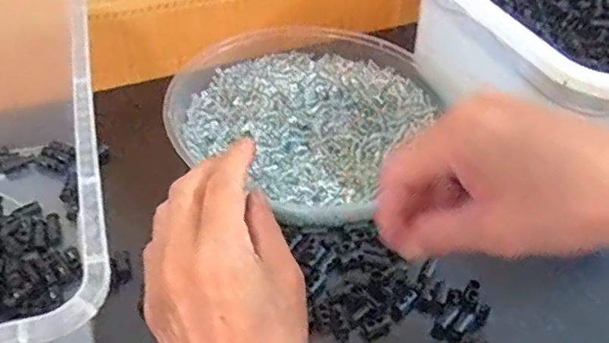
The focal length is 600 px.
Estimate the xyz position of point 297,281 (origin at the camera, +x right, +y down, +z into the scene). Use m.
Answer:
(-0.004, 0.057, 0.311)

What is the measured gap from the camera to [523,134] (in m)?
0.262

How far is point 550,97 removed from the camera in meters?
0.419

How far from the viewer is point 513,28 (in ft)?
1.369

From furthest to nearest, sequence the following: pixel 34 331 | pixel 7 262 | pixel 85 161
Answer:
pixel 7 262 → pixel 85 161 → pixel 34 331

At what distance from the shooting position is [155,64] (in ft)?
1.790

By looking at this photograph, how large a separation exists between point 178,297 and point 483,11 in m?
0.307

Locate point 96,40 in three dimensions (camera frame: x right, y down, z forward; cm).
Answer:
(-17.4, -10.9, 49.8)

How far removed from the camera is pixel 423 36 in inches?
21.48

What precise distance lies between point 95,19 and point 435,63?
0.296m

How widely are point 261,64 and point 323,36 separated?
0.219ft

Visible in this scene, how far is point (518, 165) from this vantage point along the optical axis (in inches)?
10.21

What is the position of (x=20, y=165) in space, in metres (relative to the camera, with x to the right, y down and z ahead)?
(-0.218, -0.004, 0.456)

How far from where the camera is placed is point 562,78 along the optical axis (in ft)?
1.255

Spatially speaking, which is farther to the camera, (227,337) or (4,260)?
(4,260)

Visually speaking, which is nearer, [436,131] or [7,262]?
[436,131]

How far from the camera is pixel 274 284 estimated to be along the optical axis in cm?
29.4

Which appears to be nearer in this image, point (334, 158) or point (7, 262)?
point (7, 262)

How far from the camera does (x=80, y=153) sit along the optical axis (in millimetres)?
269

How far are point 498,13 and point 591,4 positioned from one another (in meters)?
0.139

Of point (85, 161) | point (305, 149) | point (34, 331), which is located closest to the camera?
point (34, 331)

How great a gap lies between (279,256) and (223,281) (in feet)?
0.141

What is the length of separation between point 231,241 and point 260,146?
0.179 m
